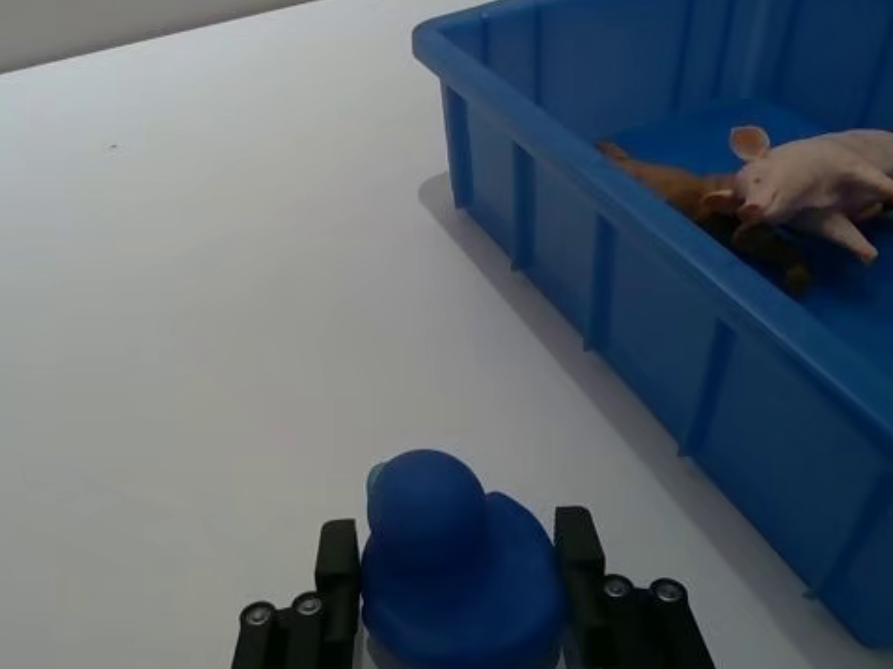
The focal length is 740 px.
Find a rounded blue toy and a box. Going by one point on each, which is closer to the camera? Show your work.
Rounded blue toy: at (461, 578), depth ≈ 14.1 cm
Box: at (599, 10), depth ≈ 26.8 cm
Compare the depths: 14.1 < 26.8
Answer: rounded blue toy
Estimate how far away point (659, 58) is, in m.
0.293
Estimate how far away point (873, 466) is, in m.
0.136
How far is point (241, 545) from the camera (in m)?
0.196
